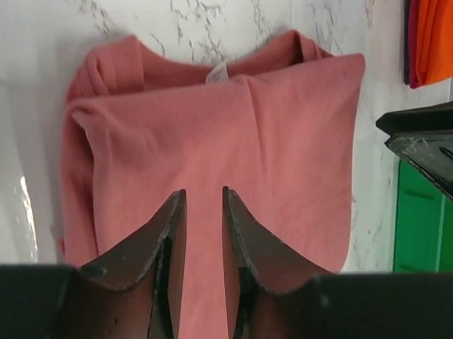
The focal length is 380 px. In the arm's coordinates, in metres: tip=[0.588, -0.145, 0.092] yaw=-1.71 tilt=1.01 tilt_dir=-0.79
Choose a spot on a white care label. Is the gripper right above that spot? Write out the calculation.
White care label: pixel (218, 73)
Where the gripper would land: (149, 181)
Error right in the picture ≈ 0.079 m
Error up in the picture ≈ 0.051 m
Picture right, in the arm's axes = (cos(yaw), sin(yaw)) = (cos(-1.71), sin(-1.71)) = (-0.139, -0.990)
Picture up, in the arm's axes = (-sin(yaw), cos(yaw)) = (0.990, -0.139)
Move = error right × picture right + error up × picture up = 0.079 × (-0.139, -0.990) + 0.051 × (0.990, -0.139) = (0.040, -0.085) m
Goal = tip + move = (0.588, -0.145) + (0.040, -0.085) = (0.628, -0.230) m
Length of the move = √(0.040² + (-0.085)²) = 0.094 m
Lined up (within 0.02 m)? 0.094 ≥ 0.02, so no
